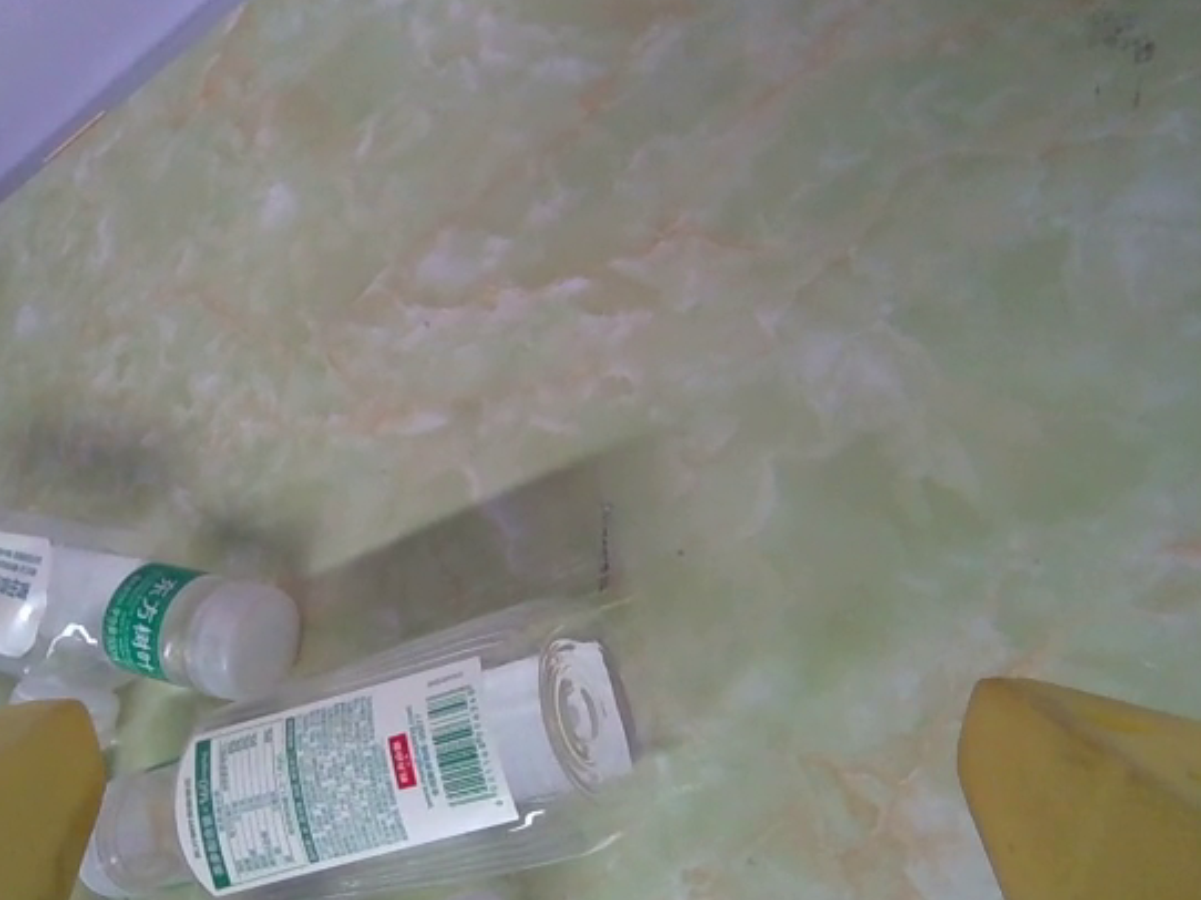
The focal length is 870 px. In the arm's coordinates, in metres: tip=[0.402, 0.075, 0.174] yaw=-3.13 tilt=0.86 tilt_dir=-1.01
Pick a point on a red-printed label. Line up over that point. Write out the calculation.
Red-printed label: at (404, 770)
Spot straight below the gripper: (846, 667)
Error right in the picture ≈ -0.091 m
Error up in the picture ≈ -0.021 m
Picture right, in the arm's axes = (cos(yaw), sin(yaw)) = (cos(-3.13), sin(-3.13)) = (-1.000, -0.012)
Picture up, in the arm's axes = (-sin(yaw), cos(yaw)) = (0.012, -1.000)
Move = error right * picture right + error up * picture up = -0.091 * (-1.000, -0.012) + (-0.021) * (0.012, -1.000) = (0.091, 0.022) m
Goal = tip + move = (0.402, 0.075) + (0.091, 0.022) = (0.493, 0.097) m
Distance to move = sqrt(0.091^2 + 0.022^2) = 0.094 m
Already lined up (within 0.02 m)? 0.094 >= 0.02, so no
